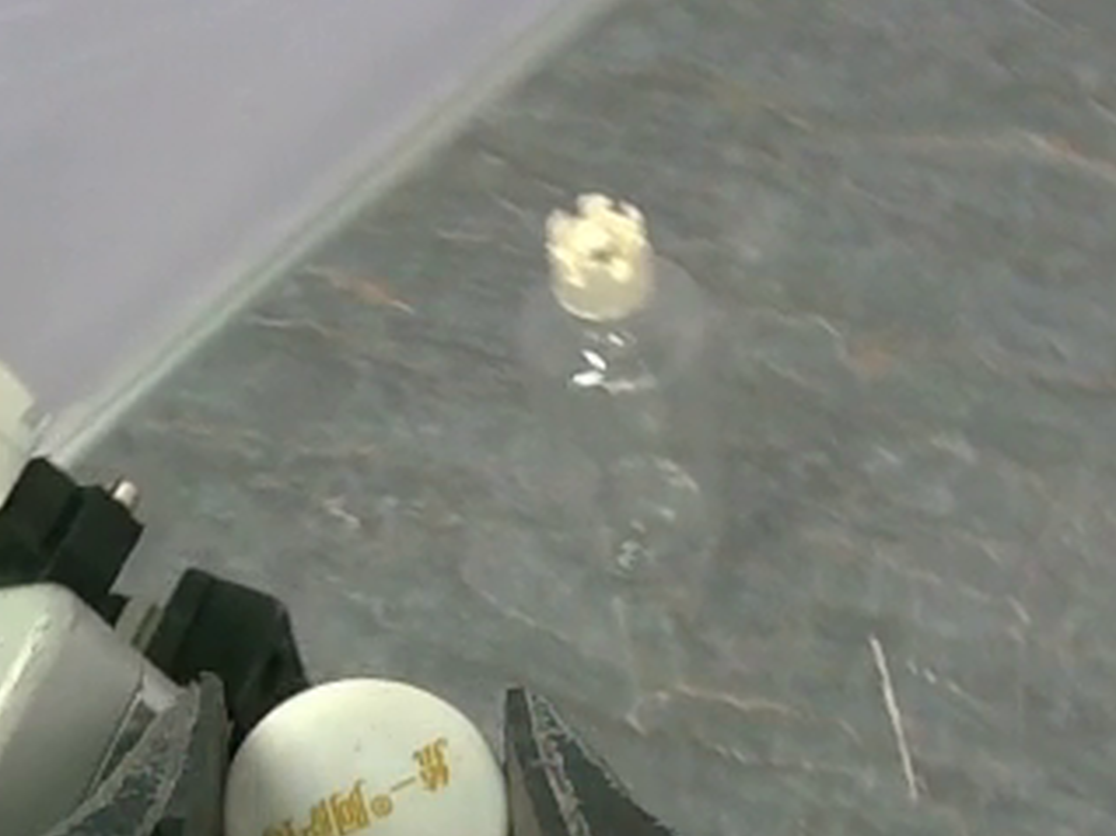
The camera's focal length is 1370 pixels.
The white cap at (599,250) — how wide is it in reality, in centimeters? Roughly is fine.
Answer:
Around 3cm
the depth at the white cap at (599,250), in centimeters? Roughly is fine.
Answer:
Around 44cm
